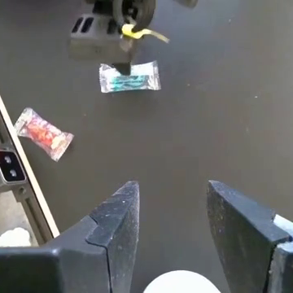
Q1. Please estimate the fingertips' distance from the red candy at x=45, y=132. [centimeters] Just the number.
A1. 29

